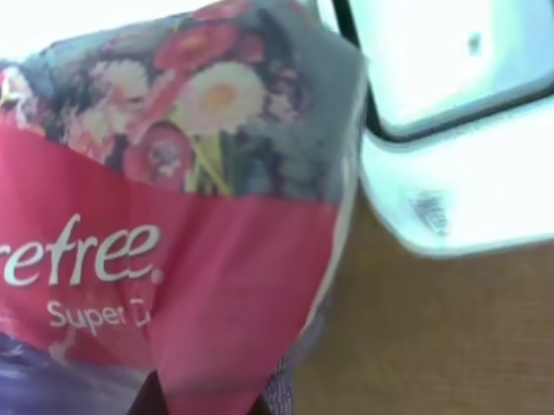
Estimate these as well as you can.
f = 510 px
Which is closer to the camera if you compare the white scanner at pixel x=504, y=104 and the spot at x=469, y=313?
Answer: white scanner at pixel x=504, y=104
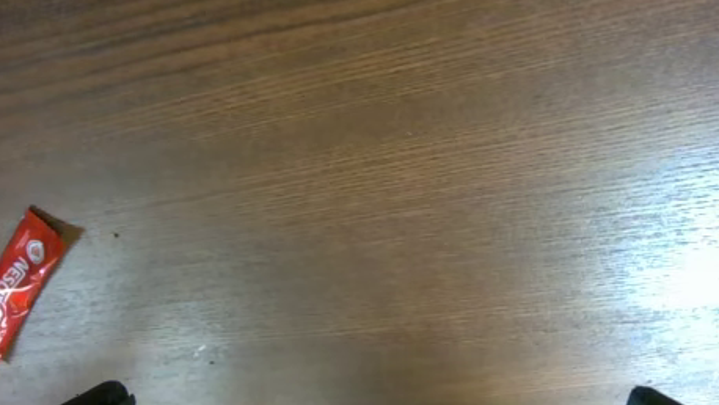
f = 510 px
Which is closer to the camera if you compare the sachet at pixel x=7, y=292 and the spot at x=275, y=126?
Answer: spot at x=275, y=126
